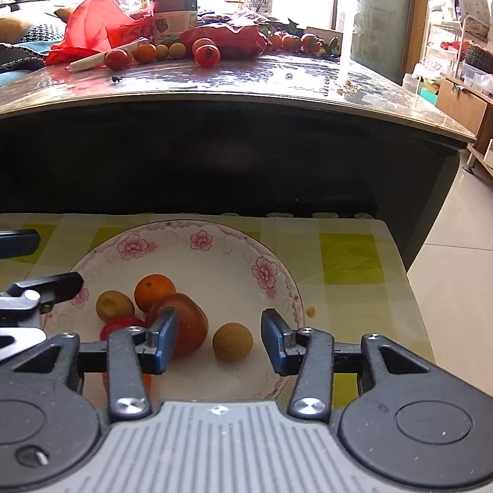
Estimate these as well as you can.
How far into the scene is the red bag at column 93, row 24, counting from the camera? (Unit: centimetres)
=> approximately 40.5 centimetres
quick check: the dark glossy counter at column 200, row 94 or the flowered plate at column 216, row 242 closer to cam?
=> the dark glossy counter
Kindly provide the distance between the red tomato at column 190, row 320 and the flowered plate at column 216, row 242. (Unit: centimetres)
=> approximately 8.5 centimetres
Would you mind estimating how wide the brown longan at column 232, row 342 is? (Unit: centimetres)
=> approximately 2.6 centimetres
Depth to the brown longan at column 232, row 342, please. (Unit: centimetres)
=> approximately 18.6 centimetres
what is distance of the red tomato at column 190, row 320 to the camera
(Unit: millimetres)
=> approximately 180 millimetres
